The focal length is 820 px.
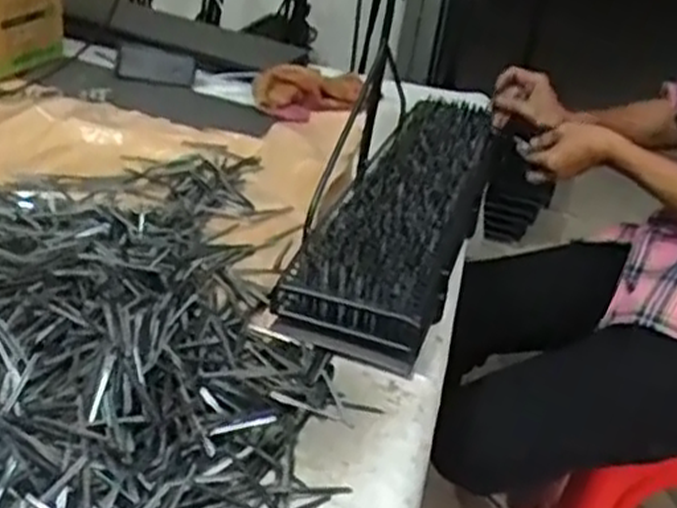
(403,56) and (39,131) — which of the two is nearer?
(39,131)

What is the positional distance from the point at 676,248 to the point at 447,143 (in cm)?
33.1

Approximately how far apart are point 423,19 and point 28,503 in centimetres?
162.2

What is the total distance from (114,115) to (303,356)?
23.63 inches

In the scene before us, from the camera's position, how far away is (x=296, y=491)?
2.101 feet

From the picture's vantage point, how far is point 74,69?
4.529ft

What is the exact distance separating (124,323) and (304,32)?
4.667 ft

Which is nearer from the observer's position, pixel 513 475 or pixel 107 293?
pixel 107 293

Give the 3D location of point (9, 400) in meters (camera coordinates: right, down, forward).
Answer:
(-0.243, 0.108, 0.603)

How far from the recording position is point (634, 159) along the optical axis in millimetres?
1071

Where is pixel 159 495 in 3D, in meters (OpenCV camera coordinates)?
(-0.130, 0.175, 0.597)

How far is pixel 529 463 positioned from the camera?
1022mm

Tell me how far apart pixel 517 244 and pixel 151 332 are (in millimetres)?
1921

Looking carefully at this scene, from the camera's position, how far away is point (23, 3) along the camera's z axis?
1.289m

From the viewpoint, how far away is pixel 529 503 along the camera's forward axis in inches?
51.81

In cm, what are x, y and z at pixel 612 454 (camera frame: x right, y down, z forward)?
(33.5, 24.5, 101.8)

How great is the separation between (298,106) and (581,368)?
0.588 meters

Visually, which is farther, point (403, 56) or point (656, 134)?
point (403, 56)

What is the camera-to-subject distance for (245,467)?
25.18 inches

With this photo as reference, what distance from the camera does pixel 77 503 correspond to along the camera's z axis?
0.573 m

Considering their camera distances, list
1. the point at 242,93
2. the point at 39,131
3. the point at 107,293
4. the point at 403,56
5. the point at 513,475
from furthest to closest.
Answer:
the point at 403,56 → the point at 242,93 → the point at 39,131 → the point at 513,475 → the point at 107,293

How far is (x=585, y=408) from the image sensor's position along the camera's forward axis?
103.1 cm

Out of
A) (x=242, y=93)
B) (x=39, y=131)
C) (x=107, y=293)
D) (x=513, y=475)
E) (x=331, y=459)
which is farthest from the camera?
(x=242, y=93)
